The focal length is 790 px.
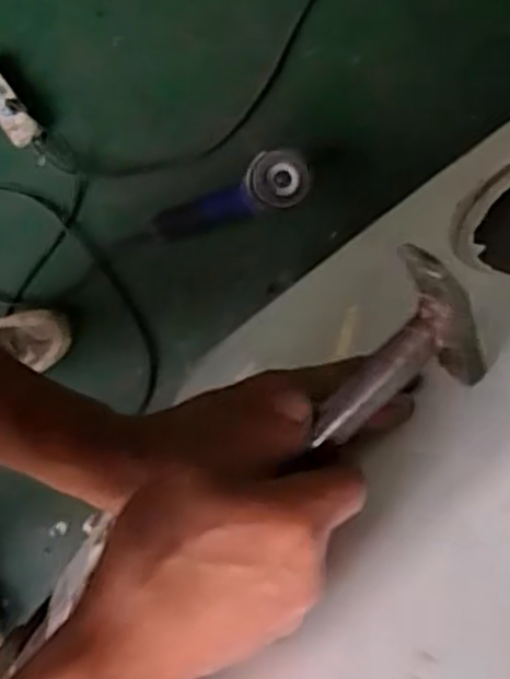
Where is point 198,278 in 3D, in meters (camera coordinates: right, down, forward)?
(-0.098, -0.108, 1.361)

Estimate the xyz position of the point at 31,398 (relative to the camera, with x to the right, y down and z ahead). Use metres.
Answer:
(-0.114, 0.029, 0.410)

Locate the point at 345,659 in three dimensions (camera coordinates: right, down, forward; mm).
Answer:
(37, 130, 345)

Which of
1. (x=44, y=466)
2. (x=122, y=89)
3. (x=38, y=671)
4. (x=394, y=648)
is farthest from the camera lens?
(x=122, y=89)

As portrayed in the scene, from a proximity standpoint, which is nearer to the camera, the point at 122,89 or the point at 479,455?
the point at 479,455

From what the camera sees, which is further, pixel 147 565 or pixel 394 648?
pixel 394 648

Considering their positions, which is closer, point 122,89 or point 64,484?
point 64,484

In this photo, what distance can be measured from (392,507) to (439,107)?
1145mm

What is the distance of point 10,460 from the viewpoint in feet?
1.352

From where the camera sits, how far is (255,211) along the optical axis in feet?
4.368

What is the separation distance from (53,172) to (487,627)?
1.191 meters

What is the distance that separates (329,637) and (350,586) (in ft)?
0.077

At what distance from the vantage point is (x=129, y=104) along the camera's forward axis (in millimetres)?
1382

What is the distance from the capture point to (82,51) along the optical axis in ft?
4.533

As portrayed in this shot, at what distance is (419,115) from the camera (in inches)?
54.44

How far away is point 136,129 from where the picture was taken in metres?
1.377

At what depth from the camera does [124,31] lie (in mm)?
1393

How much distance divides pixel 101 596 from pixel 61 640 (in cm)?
1.9

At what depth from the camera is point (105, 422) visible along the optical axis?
40.8 cm

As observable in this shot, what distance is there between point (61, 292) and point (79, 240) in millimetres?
96

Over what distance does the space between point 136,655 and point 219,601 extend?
0.109 ft

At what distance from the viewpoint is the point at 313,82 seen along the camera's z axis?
1412 mm

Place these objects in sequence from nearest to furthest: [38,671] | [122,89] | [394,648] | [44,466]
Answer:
1. [38,671]
2. [394,648]
3. [44,466]
4. [122,89]
